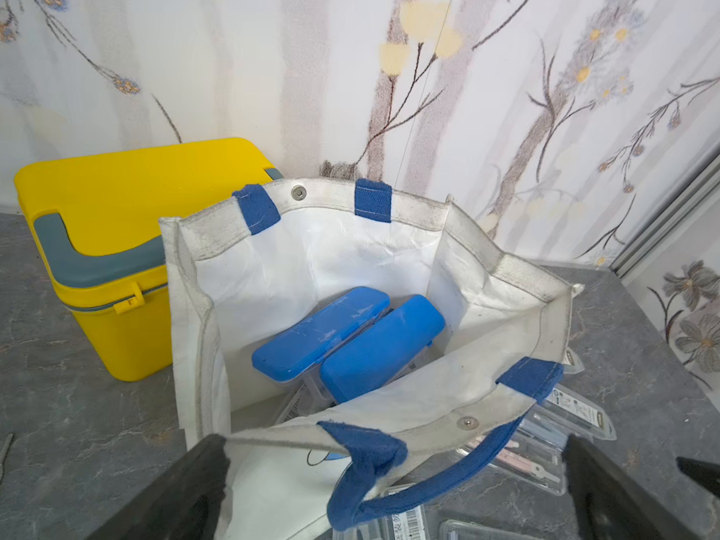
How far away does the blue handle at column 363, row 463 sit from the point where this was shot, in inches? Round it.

The camera is 6 in from the blue handle at column 363, row 463.

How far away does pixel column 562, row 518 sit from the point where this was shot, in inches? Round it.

The camera is 14 in from pixel column 562, row 518.

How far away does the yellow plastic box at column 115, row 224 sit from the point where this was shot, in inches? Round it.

The camera is 11 in from the yellow plastic box at column 115, row 224.

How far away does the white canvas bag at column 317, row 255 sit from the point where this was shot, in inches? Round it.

The camera is 14 in from the white canvas bag at column 317, row 255.

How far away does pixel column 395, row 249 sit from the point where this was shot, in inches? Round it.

The camera is 14 in from pixel column 395, row 249.

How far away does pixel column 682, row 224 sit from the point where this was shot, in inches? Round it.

The camera is 24 in from pixel column 682, row 224.

